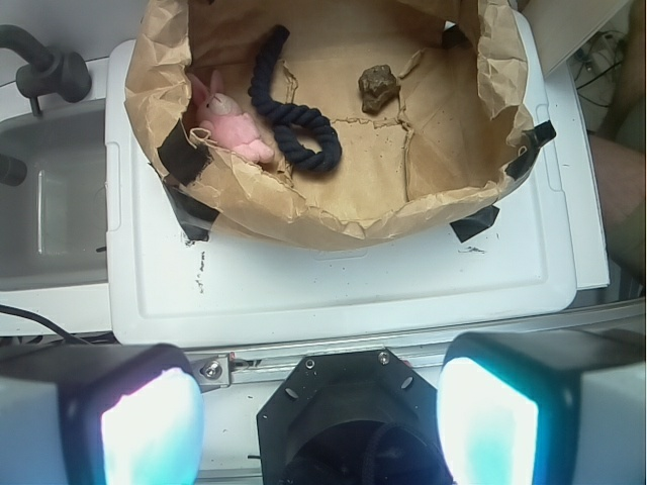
Q1. What is the true 3D distance from the point at (121, 137) to the point at (559, 61)? I need it in centimeters. Reply in plain English.
A1. About 40.1 cm.

Q2. dist the point at (20, 195) to the point at (279, 401)? I need it in centimeters. Reply in plain English.
A2. Roughly 35.4 cm in a straight line.

Q3. Estimate the real-world distance between the point at (391, 353) and the point at (546, 246). I need it in centimeters. Reply in plain English.
A3. That's roughly 16.9 cm.

Q4. Distance of the point at (391, 353) from the lens? I need it in centimeters. Reply in plain English.
A4. I'd say 26.6 cm.

Q5. Say the depth of the point at (121, 137). I need it in centimeters. Reply in plain English.
A5. That's 30.1 cm.

Q6. Can you tell how far the point at (559, 61) is from the camera? I need it in centimeters. Reply in plain English.
A6. I'd say 27.0 cm.

